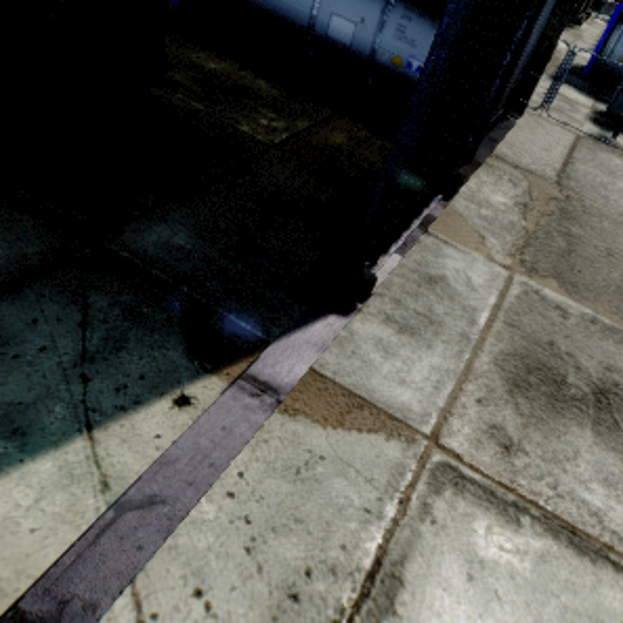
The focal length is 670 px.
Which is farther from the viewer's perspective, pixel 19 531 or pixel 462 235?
pixel 462 235

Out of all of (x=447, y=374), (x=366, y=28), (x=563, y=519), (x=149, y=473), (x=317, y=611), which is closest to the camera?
(x=317, y=611)

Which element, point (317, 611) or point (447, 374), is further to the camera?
point (447, 374)

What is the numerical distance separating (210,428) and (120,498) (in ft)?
3.33

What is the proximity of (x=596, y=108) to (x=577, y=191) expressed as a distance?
9811 mm

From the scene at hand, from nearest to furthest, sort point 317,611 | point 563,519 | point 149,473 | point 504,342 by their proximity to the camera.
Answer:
point 317,611
point 149,473
point 563,519
point 504,342

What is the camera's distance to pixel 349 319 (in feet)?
26.0

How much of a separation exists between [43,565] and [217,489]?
139 centimetres

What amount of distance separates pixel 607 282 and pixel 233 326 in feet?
21.6

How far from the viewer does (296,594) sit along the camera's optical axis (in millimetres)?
5278

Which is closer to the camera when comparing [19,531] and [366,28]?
[19,531]

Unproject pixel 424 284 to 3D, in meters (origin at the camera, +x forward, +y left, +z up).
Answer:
(9.07, -1.56, 0.40)

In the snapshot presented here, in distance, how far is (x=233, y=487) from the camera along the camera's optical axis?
5823 millimetres

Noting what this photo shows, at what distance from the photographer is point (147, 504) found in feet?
17.8

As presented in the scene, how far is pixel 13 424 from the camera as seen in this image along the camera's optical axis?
568 centimetres

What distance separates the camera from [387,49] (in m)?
13.1

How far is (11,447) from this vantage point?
5.53 metres

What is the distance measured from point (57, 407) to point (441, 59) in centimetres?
471

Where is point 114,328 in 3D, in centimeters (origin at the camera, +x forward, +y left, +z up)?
(681, 194, -14)

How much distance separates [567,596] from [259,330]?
3.84 meters

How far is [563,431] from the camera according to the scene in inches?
298

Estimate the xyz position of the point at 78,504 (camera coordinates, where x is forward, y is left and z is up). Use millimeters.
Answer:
(5328, 1744, -1430)

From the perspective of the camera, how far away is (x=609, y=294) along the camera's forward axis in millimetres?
10382
